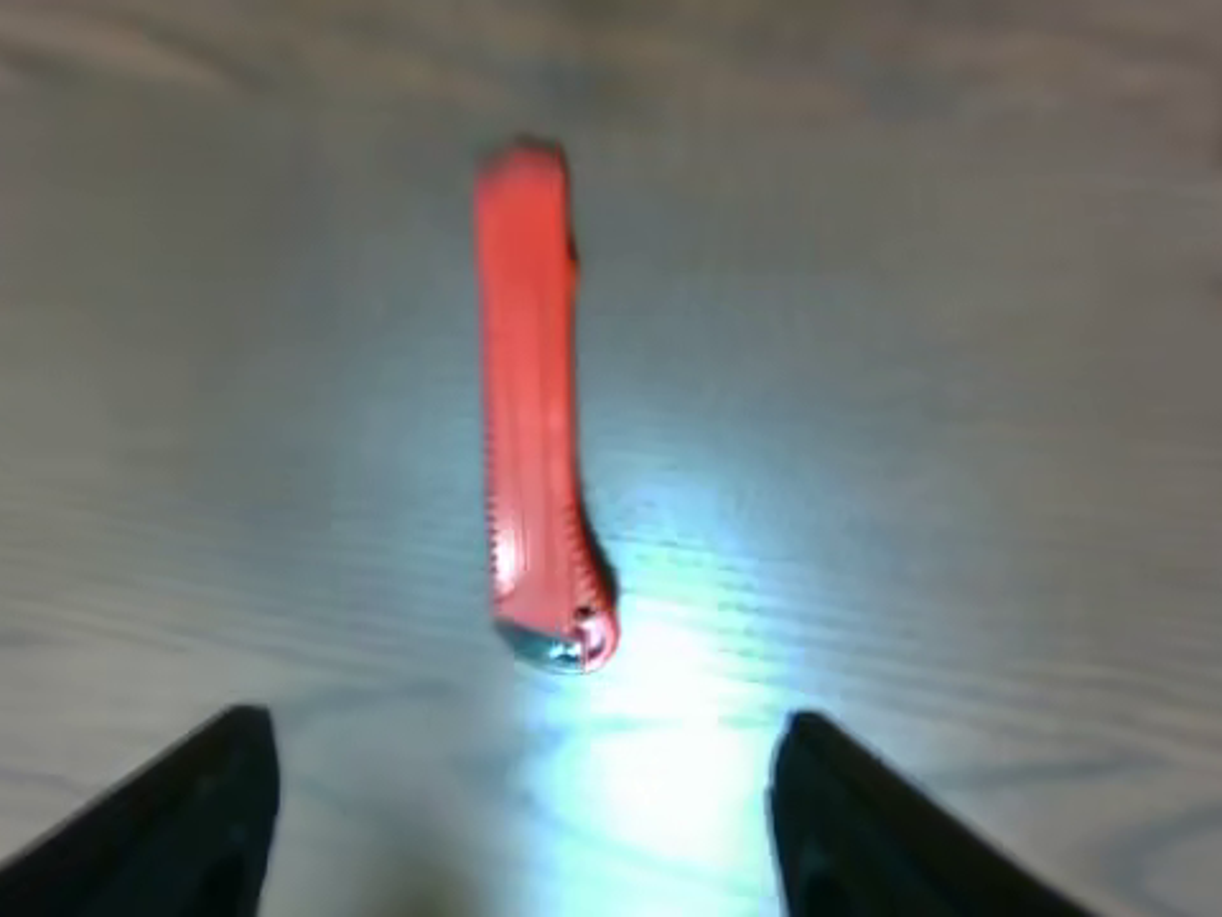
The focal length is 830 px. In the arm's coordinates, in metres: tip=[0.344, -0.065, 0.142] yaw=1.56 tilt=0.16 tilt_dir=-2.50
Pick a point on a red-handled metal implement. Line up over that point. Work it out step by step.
Red-handled metal implement: at (551, 574)
Spot straight below the gripper: (563, 418)
Gap right in the image ≈ -0.001 m
Gap up in the image ≈ -0.047 m
Image right, in the arm's axes = (cos(yaw), sin(yaw)) = (cos(1.56), sin(1.56)) = (0.011, 1.000)
Image up, in the arm's axes = (-sin(yaw), cos(yaw)) = (-1.000, 0.011)
Move = gap right × image right + gap up × image up = -0.001 × (0.011, 1.000) + (-0.047) × (-1.000, 0.011) = (0.047, -0.002) m
Goal = tip + move = (0.344, -0.065) + (0.047, -0.002) = (0.391, -0.067) m
Distance to move = √(0.047² + (-0.002)²) = 0.047 m
Lined up already (within 0.02 m)? 0.047 ≥ 0.02, so no
